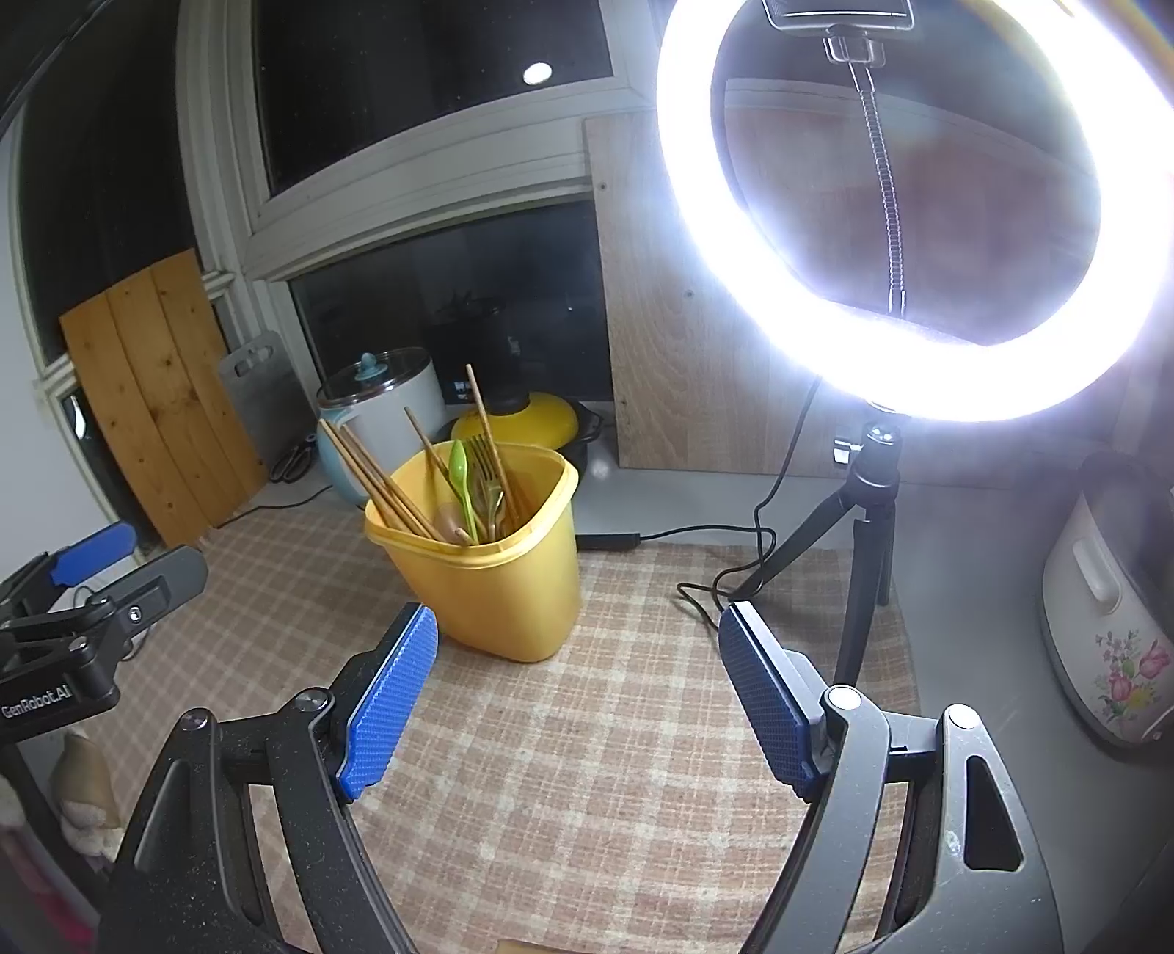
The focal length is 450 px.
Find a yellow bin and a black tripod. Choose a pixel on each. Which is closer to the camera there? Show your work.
Yellow bin: pixel (507, 597), depth ≈ 28.1 cm
Black tripod: pixel (870, 485), depth ≈ 20.8 cm
Compare the depths: 20.8 < 28.1
Answer: black tripod
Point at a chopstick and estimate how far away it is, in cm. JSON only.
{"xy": [511, 501], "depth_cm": 35.1}
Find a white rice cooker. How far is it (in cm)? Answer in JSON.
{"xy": [368, 395], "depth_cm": 48.8}
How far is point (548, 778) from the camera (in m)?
0.259
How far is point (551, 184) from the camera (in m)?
0.427
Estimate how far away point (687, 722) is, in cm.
28.0
